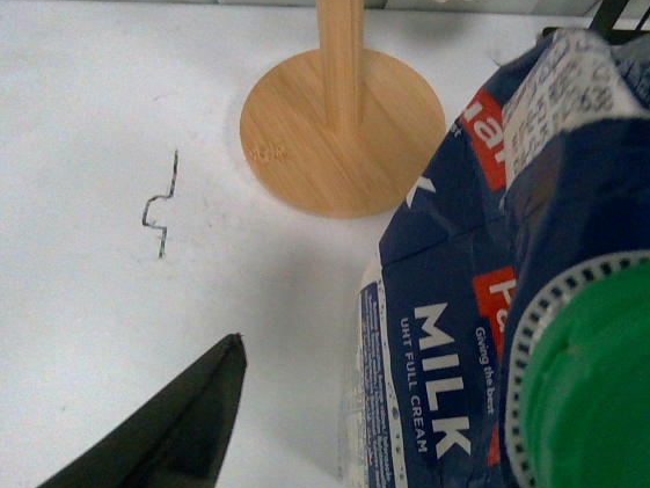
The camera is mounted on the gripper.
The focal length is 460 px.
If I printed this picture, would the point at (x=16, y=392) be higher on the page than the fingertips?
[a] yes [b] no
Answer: b
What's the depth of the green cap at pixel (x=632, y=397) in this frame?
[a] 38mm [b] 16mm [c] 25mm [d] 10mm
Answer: a
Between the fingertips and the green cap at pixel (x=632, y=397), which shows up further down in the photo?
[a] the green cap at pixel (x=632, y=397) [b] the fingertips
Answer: a
